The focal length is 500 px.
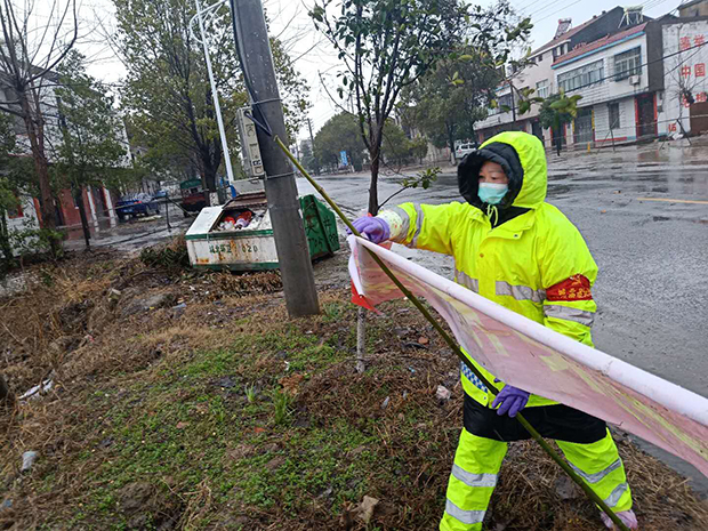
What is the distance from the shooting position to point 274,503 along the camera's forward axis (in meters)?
2.32

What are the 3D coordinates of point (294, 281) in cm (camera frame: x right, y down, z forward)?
(-56, 15, 469)

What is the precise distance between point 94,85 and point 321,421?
44.4ft

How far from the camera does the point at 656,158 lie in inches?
755

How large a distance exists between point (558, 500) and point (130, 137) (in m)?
22.5

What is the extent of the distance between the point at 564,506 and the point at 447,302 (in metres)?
1.26

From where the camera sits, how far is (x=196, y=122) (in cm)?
1775

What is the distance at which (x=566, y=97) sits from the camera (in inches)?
83.9

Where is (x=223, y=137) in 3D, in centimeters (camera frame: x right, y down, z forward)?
(-385, -376, 1468)

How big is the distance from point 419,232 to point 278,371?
1995 millimetres

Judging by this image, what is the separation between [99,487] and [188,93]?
17433 millimetres

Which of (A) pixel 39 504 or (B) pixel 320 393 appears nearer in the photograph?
(A) pixel 39 504

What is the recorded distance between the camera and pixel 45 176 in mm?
11945

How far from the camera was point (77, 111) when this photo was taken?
1429 centimetres

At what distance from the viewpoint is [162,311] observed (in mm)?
5988

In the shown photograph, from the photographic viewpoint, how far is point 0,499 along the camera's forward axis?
101 inches

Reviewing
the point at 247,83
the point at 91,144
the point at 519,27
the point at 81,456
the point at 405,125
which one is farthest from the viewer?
the point at 91,144

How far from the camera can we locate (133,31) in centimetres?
1759

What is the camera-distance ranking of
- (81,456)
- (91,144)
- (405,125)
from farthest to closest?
(91,144)
(405,125)
(81,456)

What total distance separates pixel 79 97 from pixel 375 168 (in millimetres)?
13576

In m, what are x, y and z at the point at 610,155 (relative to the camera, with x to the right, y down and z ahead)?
(12.57, -5.38, 24.47)

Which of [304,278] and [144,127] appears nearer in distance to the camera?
[304,278]
